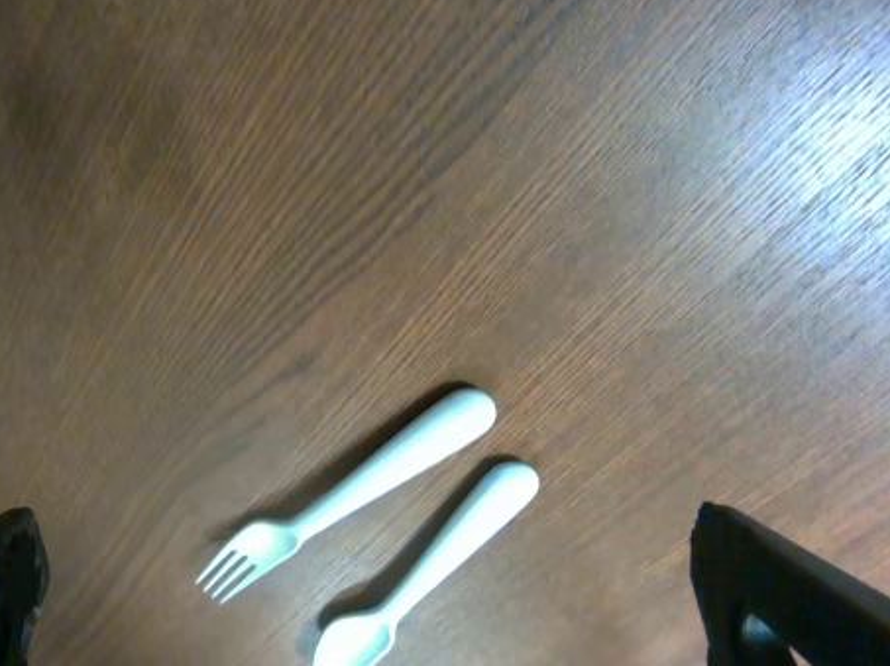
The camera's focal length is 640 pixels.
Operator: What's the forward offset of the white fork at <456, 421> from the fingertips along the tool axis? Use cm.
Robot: About 13.4 cm, forward only.
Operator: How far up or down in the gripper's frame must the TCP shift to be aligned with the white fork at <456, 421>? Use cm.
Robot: Move 7.0 cm down.
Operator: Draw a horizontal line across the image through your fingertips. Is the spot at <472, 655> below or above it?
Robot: In the image, the spot at <472, 655> is below the fingertips.
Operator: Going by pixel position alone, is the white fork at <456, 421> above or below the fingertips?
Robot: The white fork at <456, 421> appears above the fingertips in the picture.
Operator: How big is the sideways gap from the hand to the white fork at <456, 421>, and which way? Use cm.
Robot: Should be 4.0 cm to the right.
